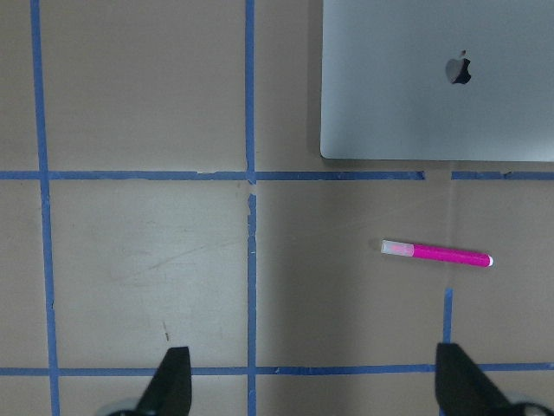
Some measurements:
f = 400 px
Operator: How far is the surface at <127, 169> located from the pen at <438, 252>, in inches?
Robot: roughly 14.9 in
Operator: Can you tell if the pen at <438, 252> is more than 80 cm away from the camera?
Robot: no
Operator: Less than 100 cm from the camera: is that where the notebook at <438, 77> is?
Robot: yes
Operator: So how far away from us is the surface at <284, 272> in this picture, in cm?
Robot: roughly 48.5 cm
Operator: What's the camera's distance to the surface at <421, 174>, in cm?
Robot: roughly 47.6 cm
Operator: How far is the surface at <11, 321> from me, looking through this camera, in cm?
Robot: roughly 48.3 cm
